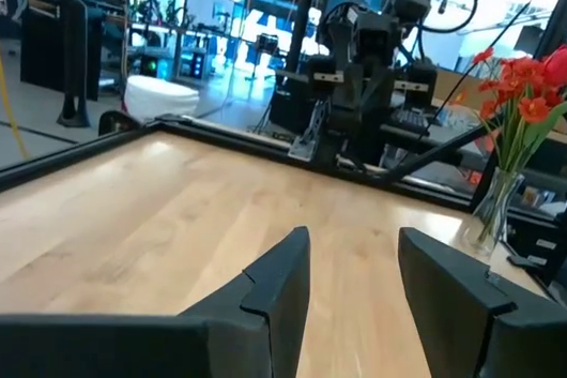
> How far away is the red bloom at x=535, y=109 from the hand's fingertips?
16.6in
